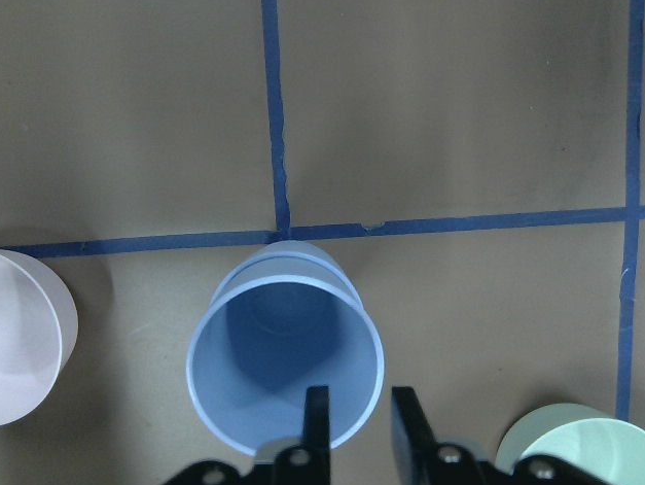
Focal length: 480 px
What depth would a depth sensor at the camera report for the spot at pixel [257, 234]? A rough figure will do.
Answer: 33 centimeters
Say the depth of the spot at pixel [144, 159]. A rough figure will do.
Answer: 32 centimeters
How far does the spot at pixel [116, 349] sit from the spot at pixel [257, 234]? A rough figure will do.
Answer: 13 centimeters
Quick one: depth of the spot at pixel [444, 364]? A rough figure will do.
Answer: 35 centimeters
From where this photo was taken, how far away is the spot at pixel [484, 173]? A rough figure will do.
Answer: 33 centimeters
